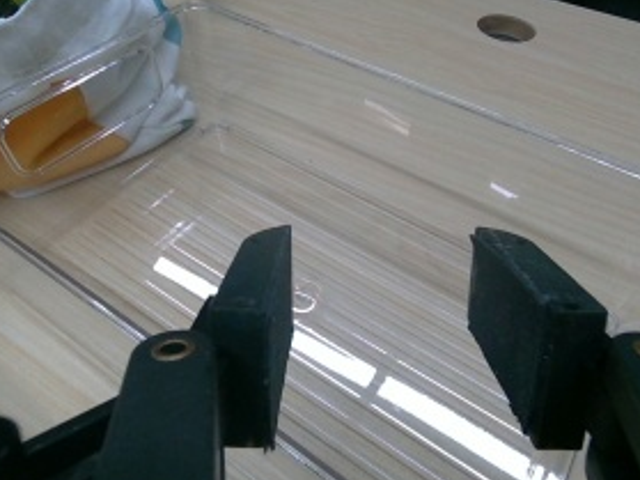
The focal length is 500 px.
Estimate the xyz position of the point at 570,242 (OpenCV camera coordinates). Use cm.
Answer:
(13.4, 0.1, 26.1)

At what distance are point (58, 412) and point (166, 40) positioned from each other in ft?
0.688

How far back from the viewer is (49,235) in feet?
0.845

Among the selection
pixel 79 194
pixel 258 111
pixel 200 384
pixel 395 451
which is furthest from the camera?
pixel 258 111

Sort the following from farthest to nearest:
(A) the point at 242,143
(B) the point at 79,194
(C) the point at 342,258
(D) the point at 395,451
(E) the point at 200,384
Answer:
(A) the point at 242,143 → (B) the point at 79,194 → (C) the point at 342,258 → (D) the point at 395,451 → (E) the point at 200,384

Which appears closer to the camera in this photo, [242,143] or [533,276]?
[533,276]

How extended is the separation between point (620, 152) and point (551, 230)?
0.313ft

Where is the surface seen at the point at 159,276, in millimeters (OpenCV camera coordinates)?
(-77, 18, 241)

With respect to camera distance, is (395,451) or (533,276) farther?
(395,451)

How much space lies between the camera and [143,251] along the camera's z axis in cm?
25.1

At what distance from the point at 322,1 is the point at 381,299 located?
314 millimetres

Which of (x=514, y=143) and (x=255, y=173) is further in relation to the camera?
(x=514, y=143)

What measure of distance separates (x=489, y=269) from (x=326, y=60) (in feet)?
1.027

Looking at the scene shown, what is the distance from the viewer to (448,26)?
0.412 m

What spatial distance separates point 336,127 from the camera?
32.0cm

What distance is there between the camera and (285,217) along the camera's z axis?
0.268 metres

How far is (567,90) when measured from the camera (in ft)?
1.167

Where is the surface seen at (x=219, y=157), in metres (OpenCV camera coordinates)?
(-0.060, -0.049, 0.299)

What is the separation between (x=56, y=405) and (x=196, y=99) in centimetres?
20.9

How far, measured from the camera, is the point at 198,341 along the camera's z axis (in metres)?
0.071

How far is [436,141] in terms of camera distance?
313 mm

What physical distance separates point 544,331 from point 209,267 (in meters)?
0.192

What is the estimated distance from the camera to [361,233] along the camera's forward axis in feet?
0.859
